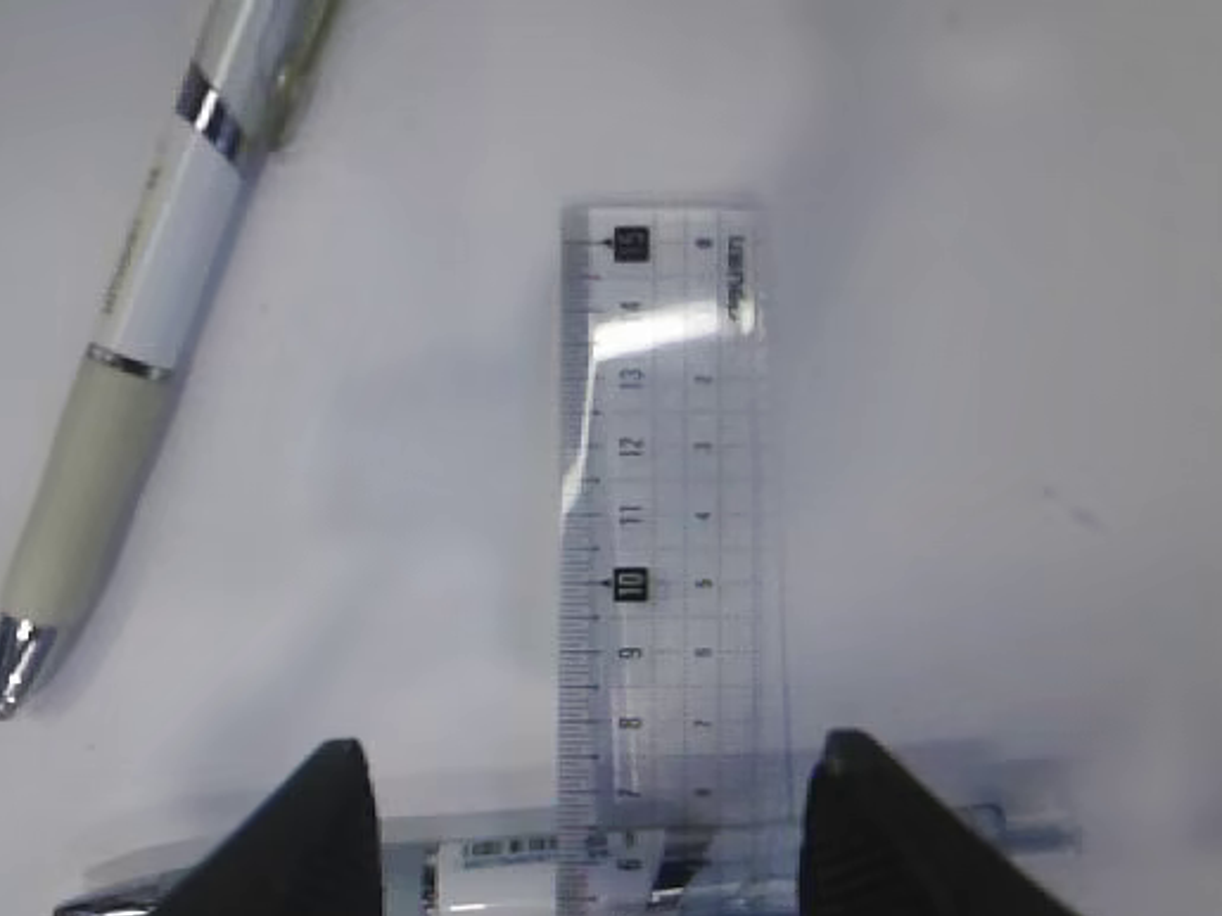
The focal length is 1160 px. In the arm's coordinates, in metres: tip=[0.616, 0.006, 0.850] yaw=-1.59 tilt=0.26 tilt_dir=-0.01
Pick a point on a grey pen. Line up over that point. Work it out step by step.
Grey pen: at (243, 93)
Where the gripper would land: (576, 636)
Offset right in the image: about -0.044 m
Offset up in the image: about 0.076 m
Image right, in the arm's axes = (cos(yaw), sin(yaw)) = (cos(-1.59), sin(-1.59)) = (-0.019, -1.000)
Image up, in the arm's axes = (-sin(yaw), cos(yaw)) = (1.000, -0.019)
Move = offset right * image right + offset up * image up = -0.044 * (-0.019, -1.000) + 0.076 * (1.000, -0.019) = (0.077, 0.043) m
Goal = tip + move = (0.616, 0.006) + (0.077, 0.043) = (0.693, 0.049) m
Length of the move = sqrt(0.077^2 + 0.043^2) = 0.088 m
Lined up before the move (within 0.02 m)? 0.088 >= 0.02, so no
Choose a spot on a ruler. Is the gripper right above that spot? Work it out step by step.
Ruler: at (675, 772)
Where the gripper would land: (576, 636)
Offset right in the image: about 0.014 m
Offset up in the image: about -0.020 m
Image right, in the arm's axes = (cos(yaw), sin(yaw)) = (cos(-1.59), sin(-1.59)) = (-0.019, -1.000)
Image up, in the arm's axes = (-sin(yaw), cos(yaw)) = (1.000, -0.019)
Move = offset right * image right + offset up * image up = 0.014 * (-0.019, -1.000) + (-0.020) * (1.000, -0.019) = (-0.020, -0.014) m
Goal = tip + move = (0.616, 0.006) + (-0.020, -0.014) = (0.596, -0.008) m
Length of the move = sqrt((-0.020)^2 + (-0.014)^2) = 0.024 m
Lined up (within 0.02 m)? 0.024 >= 0.02, so no
